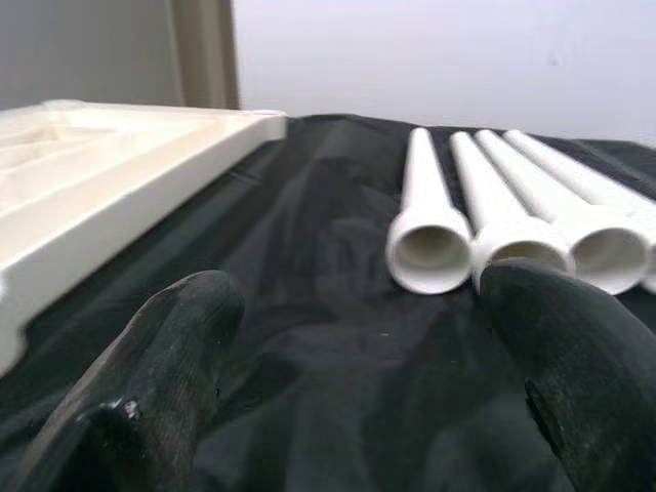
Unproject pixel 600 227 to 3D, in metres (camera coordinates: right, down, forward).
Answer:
(0.153, -0.008, 0.232)

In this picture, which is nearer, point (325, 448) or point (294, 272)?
point (325, 448)

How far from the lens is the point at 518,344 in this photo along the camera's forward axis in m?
0.083

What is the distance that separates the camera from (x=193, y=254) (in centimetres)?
29.3

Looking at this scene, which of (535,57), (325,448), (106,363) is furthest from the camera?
(535,57)

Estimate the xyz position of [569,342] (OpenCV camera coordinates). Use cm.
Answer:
(4.0, 1.7, 6.8)

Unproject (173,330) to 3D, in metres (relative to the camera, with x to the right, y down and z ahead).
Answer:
(-0.026, 0.015, 0.069)

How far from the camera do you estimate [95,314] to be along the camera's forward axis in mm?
233

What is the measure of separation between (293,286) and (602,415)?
21.4 centimetres

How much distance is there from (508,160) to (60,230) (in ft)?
1.256

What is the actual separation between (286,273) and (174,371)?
213 mm

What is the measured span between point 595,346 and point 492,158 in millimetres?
408

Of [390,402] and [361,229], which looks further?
[361,229]

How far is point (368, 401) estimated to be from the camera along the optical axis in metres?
0.184

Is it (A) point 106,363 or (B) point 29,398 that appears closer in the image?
(A) point 106,363

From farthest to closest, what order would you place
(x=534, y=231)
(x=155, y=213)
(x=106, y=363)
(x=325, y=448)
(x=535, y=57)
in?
(x=535, y=57), (x=155, y=213), (x=534, y=231), (x=325, y=448), (x=106, y=363)

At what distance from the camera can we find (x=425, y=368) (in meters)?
0.202

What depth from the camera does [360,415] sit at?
0.580 ft

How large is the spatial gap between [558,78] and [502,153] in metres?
0.387

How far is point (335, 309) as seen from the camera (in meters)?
0.247

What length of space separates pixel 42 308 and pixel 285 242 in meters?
0.154

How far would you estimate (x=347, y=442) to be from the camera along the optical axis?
0.543 feet

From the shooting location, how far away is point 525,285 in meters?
0.083
